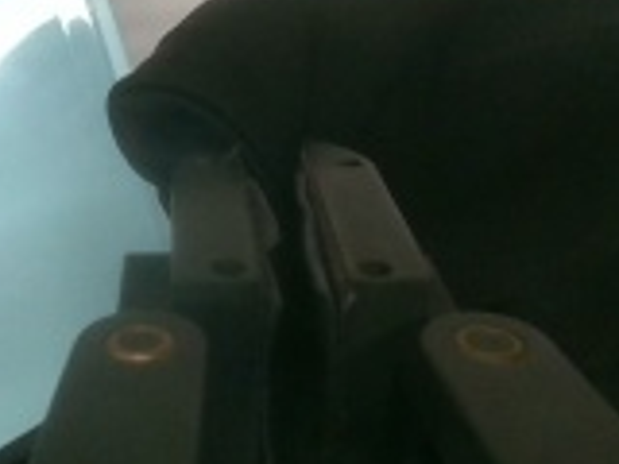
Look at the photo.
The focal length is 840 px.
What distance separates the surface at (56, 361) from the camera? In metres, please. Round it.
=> About 0.33 metres
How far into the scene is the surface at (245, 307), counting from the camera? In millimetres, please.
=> About 81 millimetres
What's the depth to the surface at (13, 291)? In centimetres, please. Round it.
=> About 32 centimetres
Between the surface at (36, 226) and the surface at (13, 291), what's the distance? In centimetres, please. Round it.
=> About 3 centimetres
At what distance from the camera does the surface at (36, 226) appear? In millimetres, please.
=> About 320 millimetres
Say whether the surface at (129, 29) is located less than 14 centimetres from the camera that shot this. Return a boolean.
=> False
